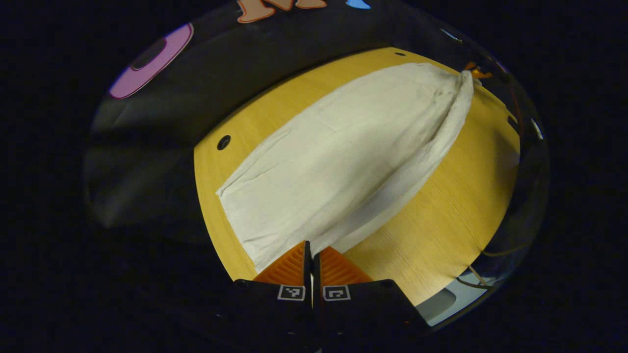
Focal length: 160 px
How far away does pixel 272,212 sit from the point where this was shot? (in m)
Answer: 0.211 m
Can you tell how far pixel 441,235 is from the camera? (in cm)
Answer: 13.4 cm
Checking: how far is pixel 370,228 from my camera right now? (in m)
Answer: 0.167 m
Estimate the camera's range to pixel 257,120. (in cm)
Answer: 30.2 cm
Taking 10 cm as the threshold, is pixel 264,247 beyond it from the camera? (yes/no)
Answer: yes
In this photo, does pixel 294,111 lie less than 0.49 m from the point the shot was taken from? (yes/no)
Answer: yes
